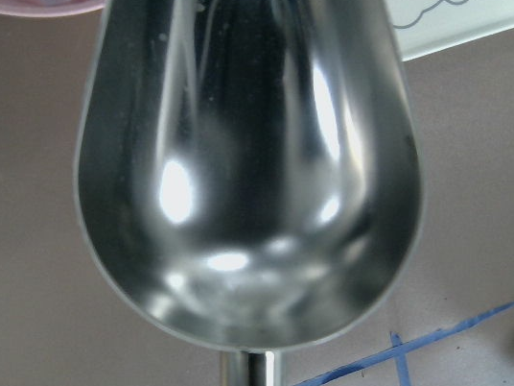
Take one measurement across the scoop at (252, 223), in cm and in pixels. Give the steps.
True size ≈ 12.5 cm
Opposite edges: (83, 223), (417, 223)
Apparent size = 417 - 83 = 334 px
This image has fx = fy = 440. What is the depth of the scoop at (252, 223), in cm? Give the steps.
Depth = focal length * true size / apparent size = 440 * 12.5 / 334 = 16.5 cm
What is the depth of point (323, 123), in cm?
15.4
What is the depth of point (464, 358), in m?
0.414
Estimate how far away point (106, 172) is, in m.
0.149
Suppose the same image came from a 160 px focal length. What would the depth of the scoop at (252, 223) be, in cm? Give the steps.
Depth = focal length * true size / apparent size = 160 * 12.5 / 334 = 6.0 cm
